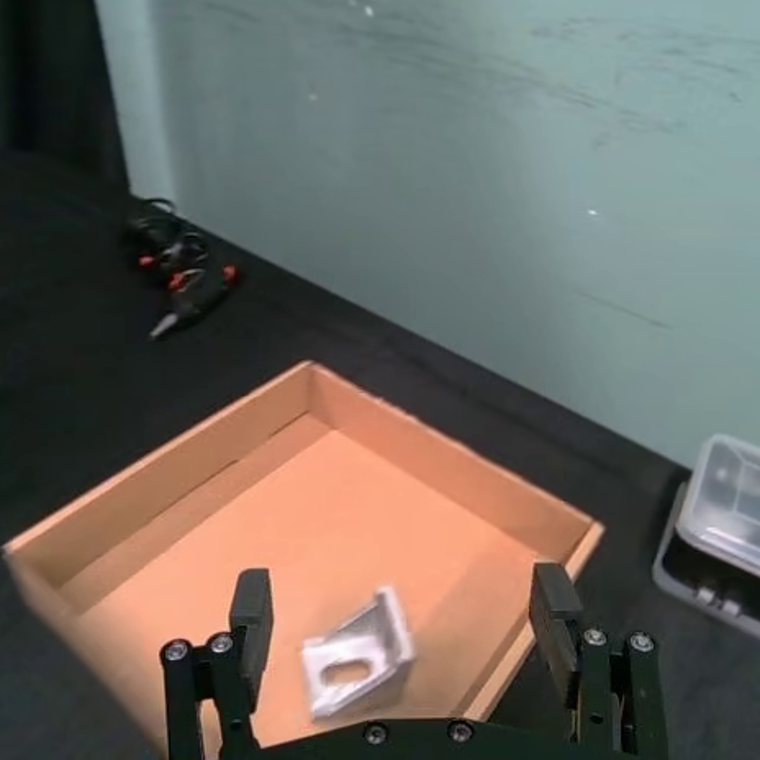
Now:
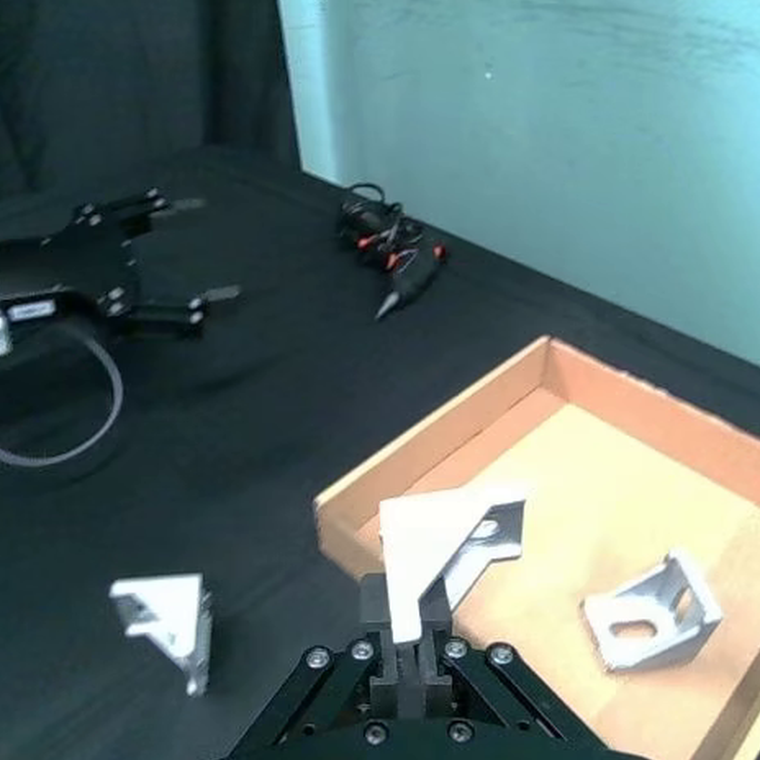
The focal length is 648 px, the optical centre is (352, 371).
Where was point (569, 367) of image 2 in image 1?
[330, 393]
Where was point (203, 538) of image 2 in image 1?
out of view
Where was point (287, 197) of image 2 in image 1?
[85, 210]
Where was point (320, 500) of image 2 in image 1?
[9, 548]
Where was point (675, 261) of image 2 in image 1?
[486, 285]
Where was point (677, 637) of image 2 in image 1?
[378, 679]
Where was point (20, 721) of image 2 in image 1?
out of view
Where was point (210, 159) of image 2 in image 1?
[9, 166]
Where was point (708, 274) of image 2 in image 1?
[514, 298]
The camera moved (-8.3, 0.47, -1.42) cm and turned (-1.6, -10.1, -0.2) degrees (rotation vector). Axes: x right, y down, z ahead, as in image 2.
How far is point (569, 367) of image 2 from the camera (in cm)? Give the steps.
Match in image 1: (330, 393)
Lens distortion: small
With the camera's turn undone = (330, 393) rotated by (1.6, 10.1, 0.2) degrees = (445, 375)
Shift in x = 445 − 569 = -124 px
Pixels from centre = 445 − 352 = 93 px
Depth = (focal length × move right − pixels from centre × move ahead) / shift = (648 × (-8.3) − 93 × (-1.42)) / (-124) = (-5378.4 − (-132.06)) / (-124) = -5246.34 / (-124) = 42.3 cm
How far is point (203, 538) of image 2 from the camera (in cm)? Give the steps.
Match in image 1: out of view, so can't triangulate
Estimated depth ≈ 35.4 cm
